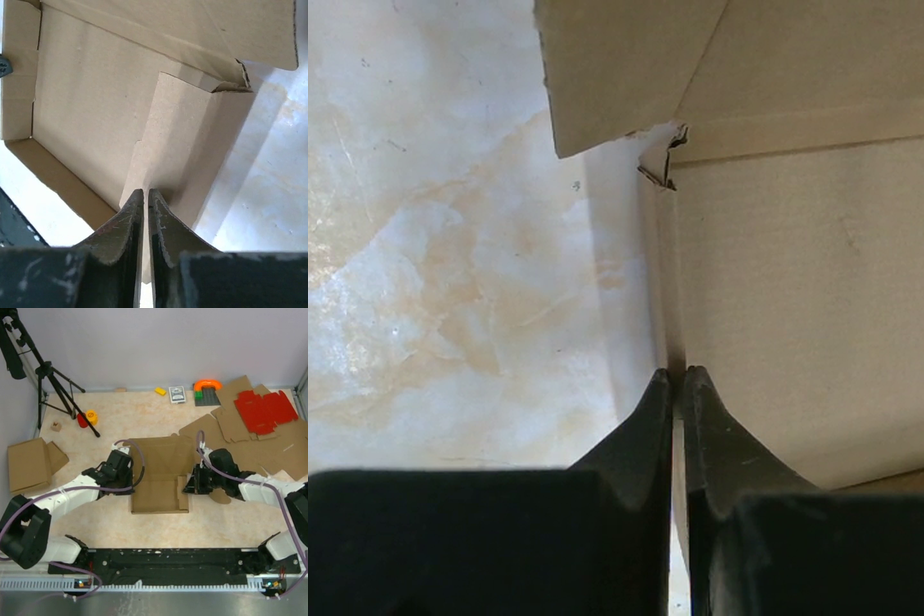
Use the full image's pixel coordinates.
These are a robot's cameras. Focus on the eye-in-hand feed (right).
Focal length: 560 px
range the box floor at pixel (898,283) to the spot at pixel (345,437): 17.8 centimeters
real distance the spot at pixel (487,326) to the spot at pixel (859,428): 13.3 centimeters
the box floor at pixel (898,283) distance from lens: 17.4 centimeters
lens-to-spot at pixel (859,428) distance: 19.2 centimeters
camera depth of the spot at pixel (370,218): 15.1 centimeters
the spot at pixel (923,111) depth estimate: 14.7 centimeters
